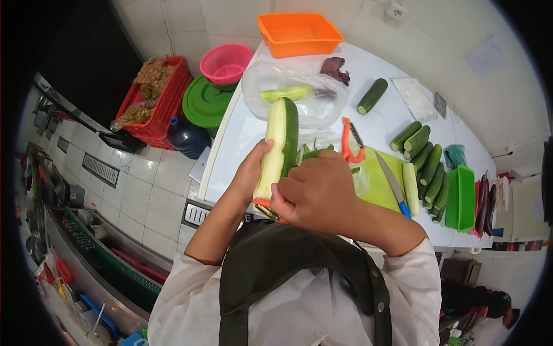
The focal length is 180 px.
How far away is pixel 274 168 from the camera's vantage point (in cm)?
26.2

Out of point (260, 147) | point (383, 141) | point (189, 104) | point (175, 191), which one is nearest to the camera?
point (260, 147)

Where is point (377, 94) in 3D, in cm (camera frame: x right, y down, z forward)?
(34.0, -32.4, 53.3)

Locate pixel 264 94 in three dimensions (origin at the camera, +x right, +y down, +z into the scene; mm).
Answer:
(-63, -256, 476)

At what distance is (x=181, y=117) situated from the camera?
1.15m

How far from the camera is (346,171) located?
191mm

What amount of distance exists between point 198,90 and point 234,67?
10.82 inches

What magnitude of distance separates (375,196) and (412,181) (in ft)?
0.52

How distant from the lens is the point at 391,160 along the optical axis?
539 mm

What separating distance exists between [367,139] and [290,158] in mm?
406

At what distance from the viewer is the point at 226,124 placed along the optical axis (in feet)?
1.62

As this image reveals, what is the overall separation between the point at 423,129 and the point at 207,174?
0.76m

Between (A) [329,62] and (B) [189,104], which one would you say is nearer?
(A) [329,62]

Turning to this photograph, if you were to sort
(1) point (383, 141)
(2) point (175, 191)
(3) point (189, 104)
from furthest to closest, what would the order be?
(2) point (175, 191), (3) point (189, 104), (1) point (383, 141)

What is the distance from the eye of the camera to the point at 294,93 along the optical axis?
0.49 m

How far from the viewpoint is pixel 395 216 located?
0.23 meters

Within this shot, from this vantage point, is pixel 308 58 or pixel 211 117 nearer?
pixel 308 58

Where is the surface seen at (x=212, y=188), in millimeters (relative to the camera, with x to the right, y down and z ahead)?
(-209, 19, 473)

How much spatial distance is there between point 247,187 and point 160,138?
1.24m

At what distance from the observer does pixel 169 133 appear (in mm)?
1042

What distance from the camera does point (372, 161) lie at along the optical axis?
20.75 inches

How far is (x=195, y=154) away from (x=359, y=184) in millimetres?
1314
